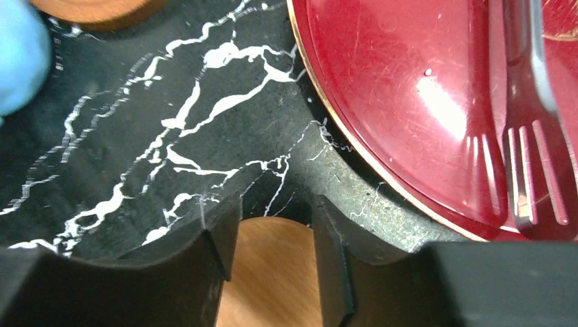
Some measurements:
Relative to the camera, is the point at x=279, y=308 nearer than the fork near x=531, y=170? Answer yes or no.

no

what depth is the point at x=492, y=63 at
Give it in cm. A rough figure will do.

That's 16 centimetres.

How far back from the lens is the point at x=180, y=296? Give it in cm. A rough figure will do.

Maybe 7 centimetres.

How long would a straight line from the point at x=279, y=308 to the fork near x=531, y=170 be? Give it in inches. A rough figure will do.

Somewhere around 6 inches.

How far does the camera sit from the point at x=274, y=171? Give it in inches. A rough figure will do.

7 inches or so.

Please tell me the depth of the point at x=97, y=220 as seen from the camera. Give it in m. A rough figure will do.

Depth: 0.17 metres.

